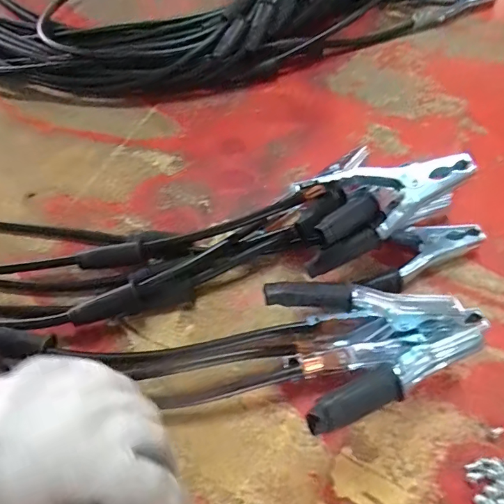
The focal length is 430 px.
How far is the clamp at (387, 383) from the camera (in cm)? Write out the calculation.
Edge pixels: (265, 302), (461, 302)
Actual span ≈ 14.3 cm
Apparent span = 461 - 265 = 196 px
Distance = focal length * actual span / apparent span = 430 * 14.3 / 196 = 31.4 cm
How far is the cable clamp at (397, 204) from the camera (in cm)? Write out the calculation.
Edge pixels: (307, 265), (474, 172)
Actual span ≈ 15.2 cm
Apparent span = sqrt((474 - 307)^2 + (265 - 172)^2) = 191 px
Distance = focal length * actual span / apparent span = 430 * 15.2 / 191 = 34.2 cm
